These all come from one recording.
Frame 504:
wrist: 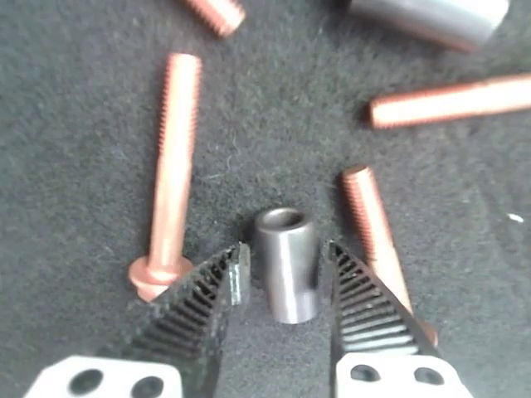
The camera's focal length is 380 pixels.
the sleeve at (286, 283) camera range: 12.0cm.
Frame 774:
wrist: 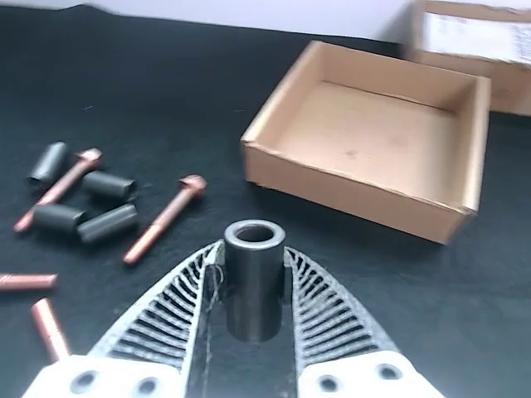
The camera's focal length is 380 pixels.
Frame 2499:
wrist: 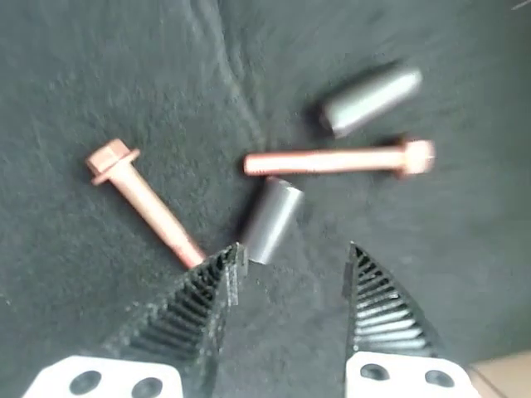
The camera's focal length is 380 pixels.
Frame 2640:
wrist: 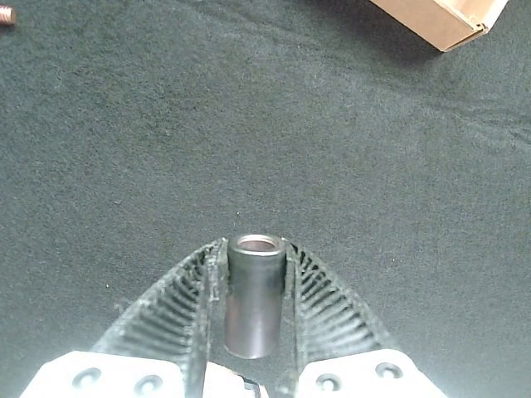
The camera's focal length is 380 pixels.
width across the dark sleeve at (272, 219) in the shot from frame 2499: 1.9cm.
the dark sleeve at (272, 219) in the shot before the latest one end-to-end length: 4.2cm.
